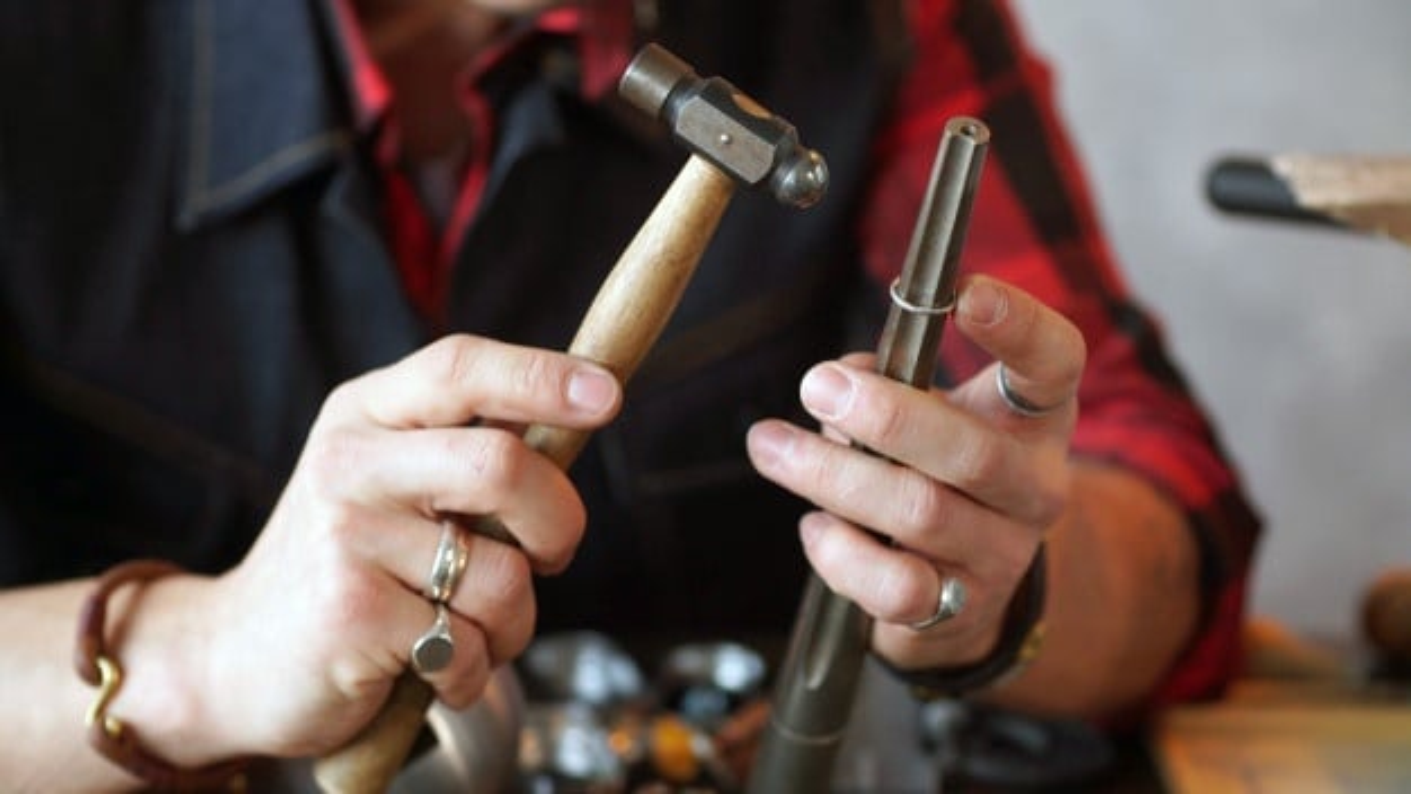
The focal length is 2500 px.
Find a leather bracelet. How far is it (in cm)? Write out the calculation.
Location: (1004, 650)
Edge pixels: (927, 700), (1046, 578)
Span in the image = √((1046 − 927)² + (700 − 578)²) = 170 px
Physical span ≈ 5.0 cm
Distance from the camera = focal length × physical span ÷ span in the image = 2500 × 5.0 ÷ 170 = 73.5 cm
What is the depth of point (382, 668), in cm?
66.4
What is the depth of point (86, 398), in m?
0.915
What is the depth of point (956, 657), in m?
0.725
